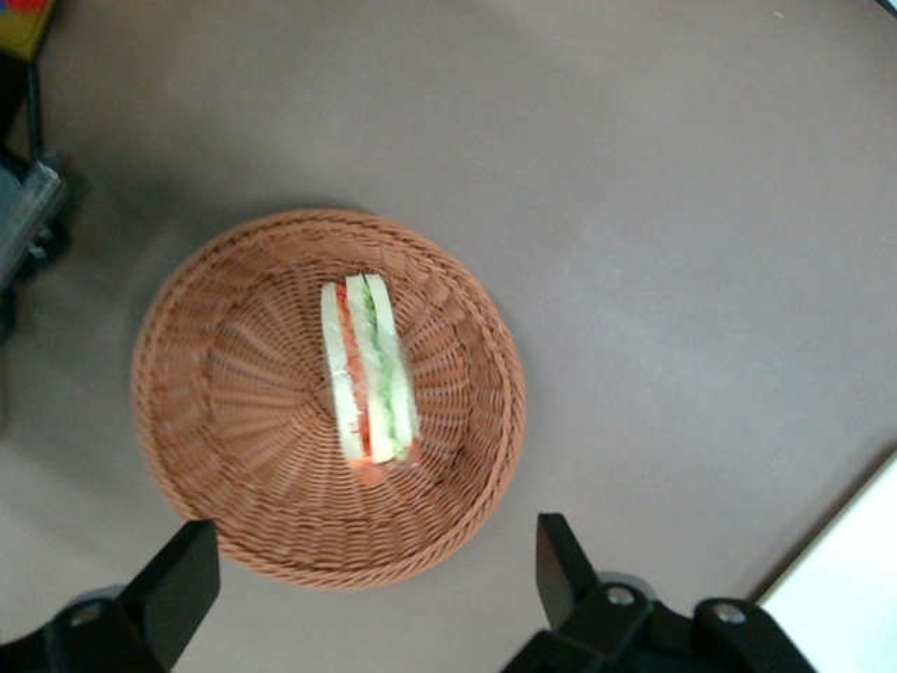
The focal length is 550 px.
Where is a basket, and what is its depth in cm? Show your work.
Location: (223, 421)
Opposite edges: (184, 266), (476, 529)
Size in the image = √((476 − 184)² + (529 − 266)²) = 393 px
Physical size ≈ 28.8 cm
Depth = focal length × physical size / size in the image = 550 × 28.8 / 393 = 40.3 cm
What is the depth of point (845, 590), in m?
0.48
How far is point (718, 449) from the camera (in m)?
0.46
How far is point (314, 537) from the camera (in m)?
0.45
